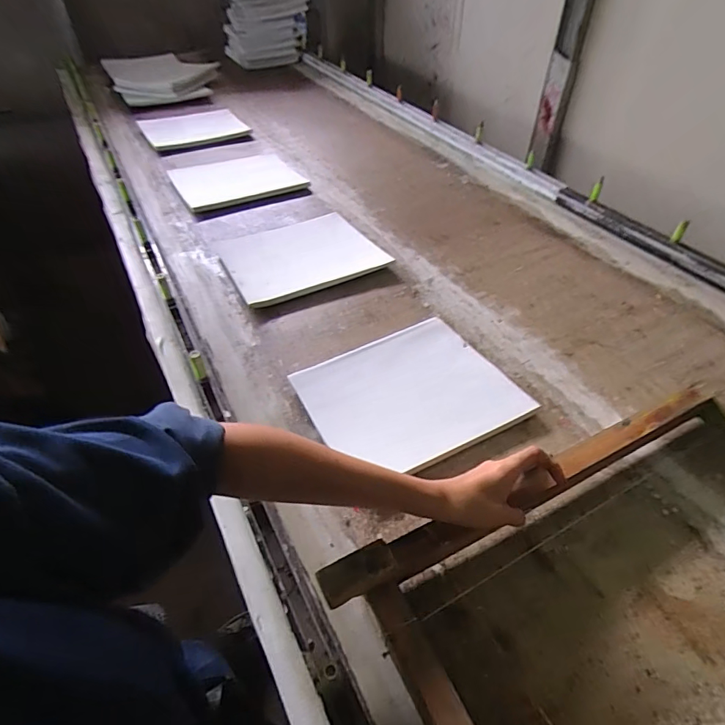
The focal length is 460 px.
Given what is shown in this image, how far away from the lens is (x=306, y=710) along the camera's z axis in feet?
1.248

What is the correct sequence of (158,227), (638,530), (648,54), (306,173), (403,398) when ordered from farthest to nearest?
(648,54) > (306,173) > (158,227) > (403,398) > (638,530)

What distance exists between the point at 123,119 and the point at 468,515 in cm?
154.4

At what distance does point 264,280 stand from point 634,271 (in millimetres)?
664

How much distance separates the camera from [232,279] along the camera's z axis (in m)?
0.785

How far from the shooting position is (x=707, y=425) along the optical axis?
0.570 meters

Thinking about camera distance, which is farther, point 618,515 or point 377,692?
point 618,515

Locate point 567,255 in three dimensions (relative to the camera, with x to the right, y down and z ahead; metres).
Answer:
(0.390, -0.204, 0.866)

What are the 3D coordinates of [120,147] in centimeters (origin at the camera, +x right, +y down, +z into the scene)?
(-69.9, -62.0, 131.3)

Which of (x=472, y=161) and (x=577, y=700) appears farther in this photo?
(x=472, y=161)

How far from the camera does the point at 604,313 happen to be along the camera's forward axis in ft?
2.439

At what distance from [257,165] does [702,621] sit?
1141 millimetres

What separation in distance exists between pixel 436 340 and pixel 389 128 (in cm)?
90.8

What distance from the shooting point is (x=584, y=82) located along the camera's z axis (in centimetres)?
132.7

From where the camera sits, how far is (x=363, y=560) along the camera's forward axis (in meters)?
0.399

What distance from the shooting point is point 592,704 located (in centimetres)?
38.0

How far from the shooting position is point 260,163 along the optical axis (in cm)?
110.2

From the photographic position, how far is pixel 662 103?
4.038ft

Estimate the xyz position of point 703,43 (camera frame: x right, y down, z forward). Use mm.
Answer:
(852, -797, 1135)

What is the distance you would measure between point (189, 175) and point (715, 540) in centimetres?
120.6

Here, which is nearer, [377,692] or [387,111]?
[377,692]

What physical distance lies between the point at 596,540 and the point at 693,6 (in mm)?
1372

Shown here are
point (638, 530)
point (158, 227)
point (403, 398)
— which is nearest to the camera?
point (638, 530)
